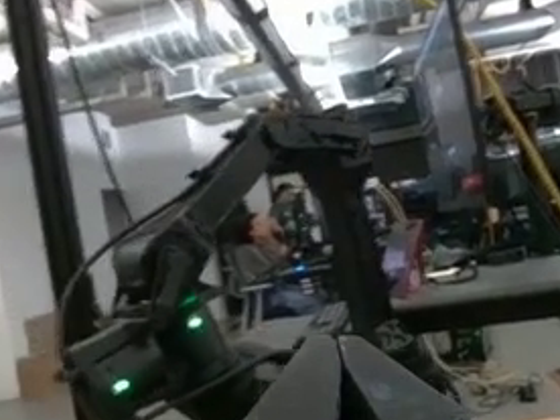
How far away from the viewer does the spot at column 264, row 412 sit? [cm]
7.4 centimeters.

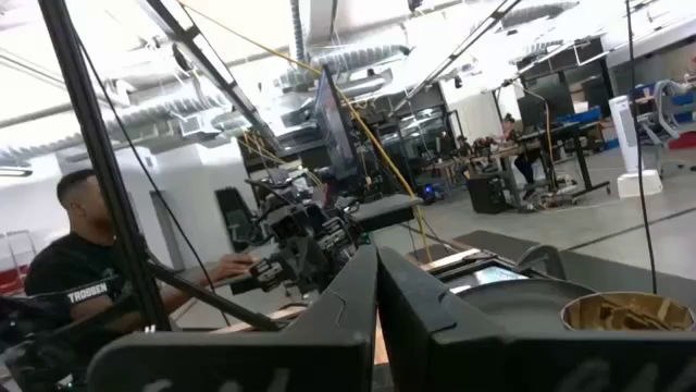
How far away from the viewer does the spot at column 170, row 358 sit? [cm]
3.6 centimeters.

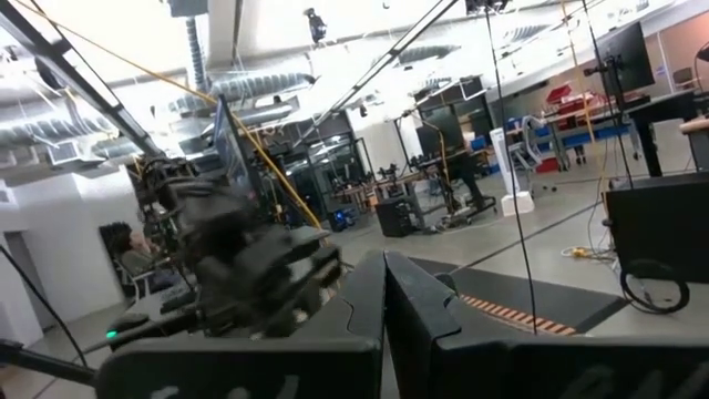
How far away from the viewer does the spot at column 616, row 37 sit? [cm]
247.0 centimeters.

